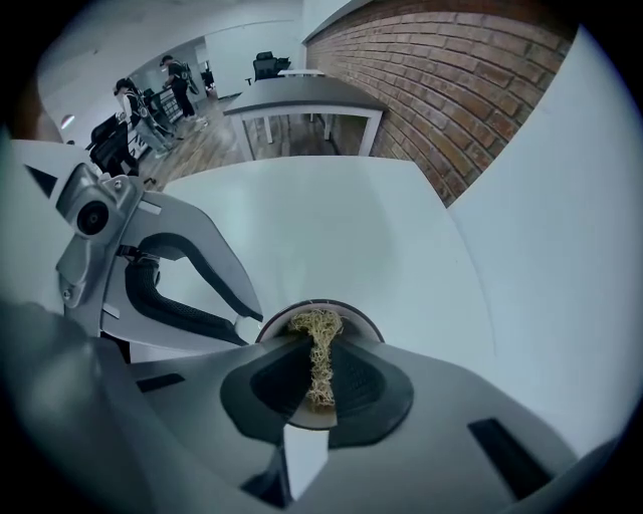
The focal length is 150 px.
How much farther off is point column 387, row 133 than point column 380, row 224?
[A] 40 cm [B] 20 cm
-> [A]
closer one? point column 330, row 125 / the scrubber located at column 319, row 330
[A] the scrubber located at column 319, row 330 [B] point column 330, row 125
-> [A]
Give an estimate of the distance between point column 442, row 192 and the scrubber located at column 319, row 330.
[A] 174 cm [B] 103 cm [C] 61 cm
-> [C]
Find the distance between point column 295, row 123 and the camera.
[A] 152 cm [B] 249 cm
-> [A]
